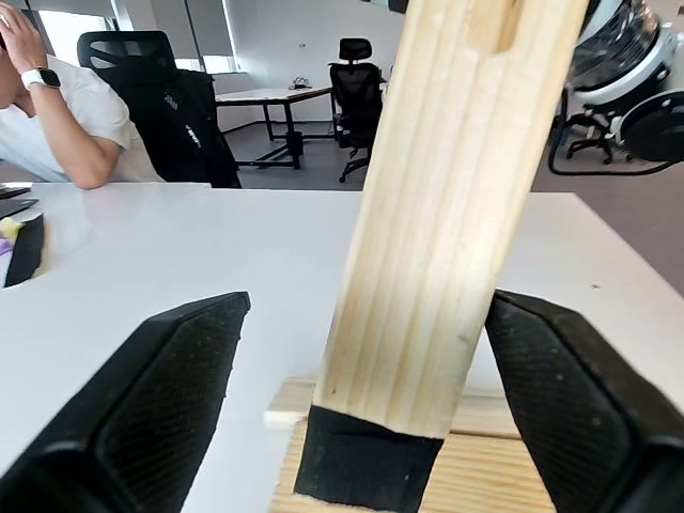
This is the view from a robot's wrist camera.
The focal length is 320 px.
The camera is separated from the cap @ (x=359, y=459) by 9.6 centimetres.
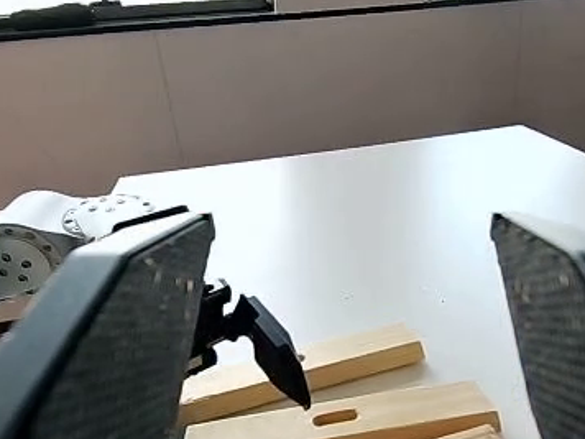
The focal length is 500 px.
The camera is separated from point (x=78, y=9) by 139.8 centimetres.
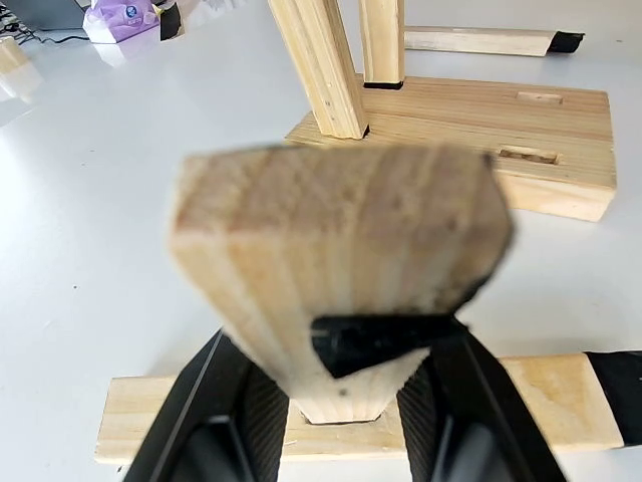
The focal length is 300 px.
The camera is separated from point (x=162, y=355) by 16.0 centimetres.
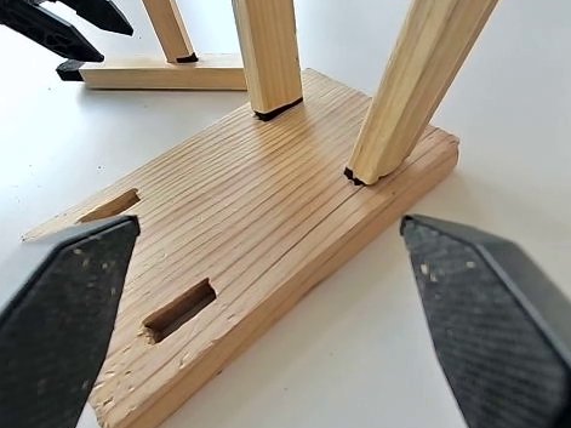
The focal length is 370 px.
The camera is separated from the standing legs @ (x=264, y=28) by 21.6 centimetres.
